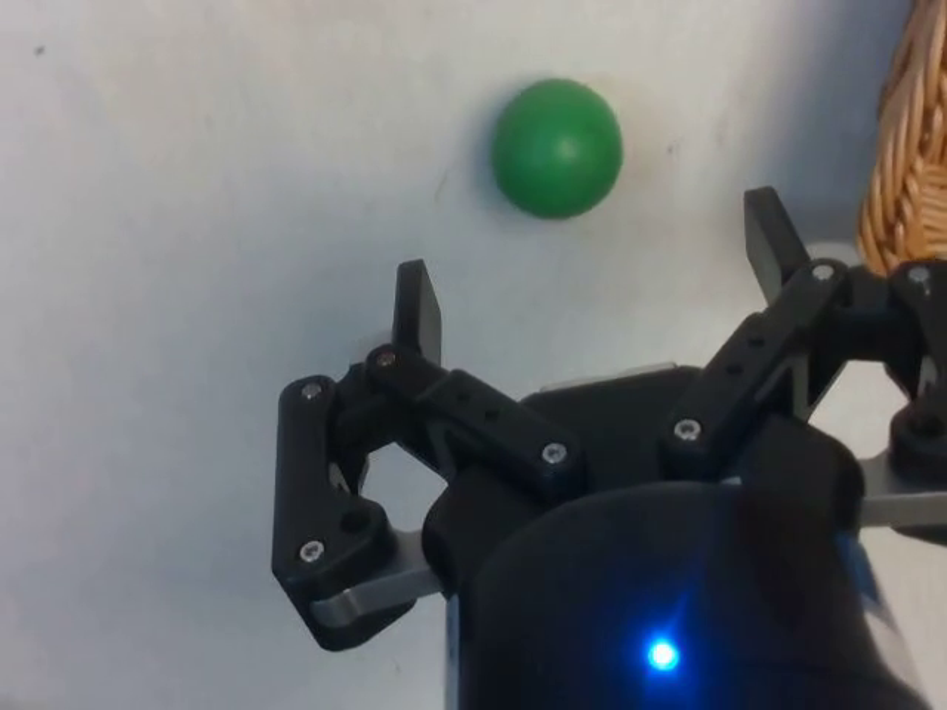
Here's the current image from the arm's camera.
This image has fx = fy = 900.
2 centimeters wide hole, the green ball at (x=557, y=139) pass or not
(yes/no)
No
